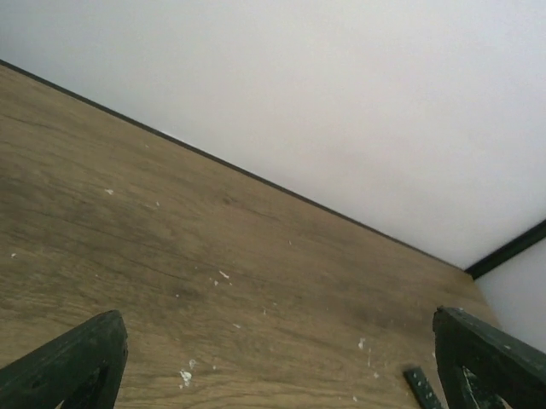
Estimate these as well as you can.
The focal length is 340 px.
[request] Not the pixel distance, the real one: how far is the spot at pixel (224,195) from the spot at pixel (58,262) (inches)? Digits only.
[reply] 10.6
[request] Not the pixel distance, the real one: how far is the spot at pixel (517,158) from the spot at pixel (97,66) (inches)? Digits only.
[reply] 31.6
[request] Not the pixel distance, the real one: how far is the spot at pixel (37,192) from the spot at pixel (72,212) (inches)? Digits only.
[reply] 1.7
